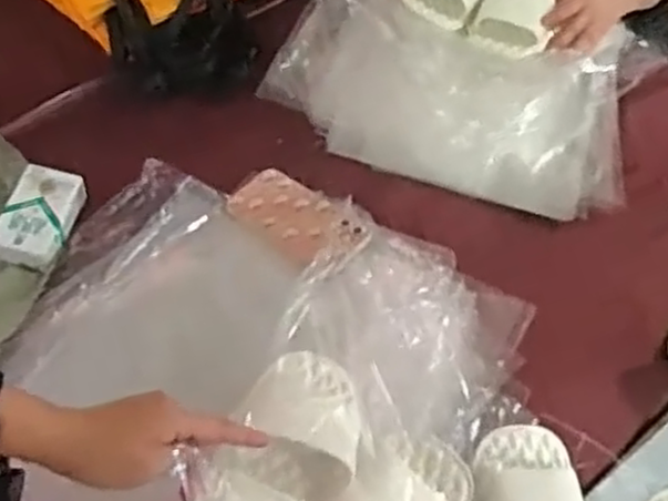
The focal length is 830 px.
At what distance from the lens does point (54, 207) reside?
86.6cm

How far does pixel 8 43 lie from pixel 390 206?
646 millimetres

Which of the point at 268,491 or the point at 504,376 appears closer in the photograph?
the point at 268,491

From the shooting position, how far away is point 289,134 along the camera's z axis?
0.995 metres

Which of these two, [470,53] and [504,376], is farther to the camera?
[470,53]

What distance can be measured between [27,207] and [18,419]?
1.337 feet

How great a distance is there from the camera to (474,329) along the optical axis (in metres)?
0.842

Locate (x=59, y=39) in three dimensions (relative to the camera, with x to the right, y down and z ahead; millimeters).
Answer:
(-414, -318, 1213)

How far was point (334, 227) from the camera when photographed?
887 mm

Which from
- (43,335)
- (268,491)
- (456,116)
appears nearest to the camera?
(268,491)

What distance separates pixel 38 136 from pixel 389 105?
0.418m

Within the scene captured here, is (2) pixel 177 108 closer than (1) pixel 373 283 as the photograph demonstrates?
No

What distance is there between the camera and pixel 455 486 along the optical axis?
0.738 m

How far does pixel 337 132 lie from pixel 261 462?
435 mm

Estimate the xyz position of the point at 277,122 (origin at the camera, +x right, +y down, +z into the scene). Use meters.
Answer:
(-0.069, -0.155, 0.995)

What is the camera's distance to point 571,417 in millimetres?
852

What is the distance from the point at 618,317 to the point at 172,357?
1.571ft

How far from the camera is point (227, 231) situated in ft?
2.919

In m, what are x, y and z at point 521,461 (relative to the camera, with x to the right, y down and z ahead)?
(0.174, 0.197, 0.791)

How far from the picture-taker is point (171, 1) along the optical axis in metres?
1.003

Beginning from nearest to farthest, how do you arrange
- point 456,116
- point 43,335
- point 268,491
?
point 268,491 → point 43,335 → point 456,116

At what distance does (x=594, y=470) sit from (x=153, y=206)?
1.712ft

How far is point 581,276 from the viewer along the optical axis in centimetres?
93.7
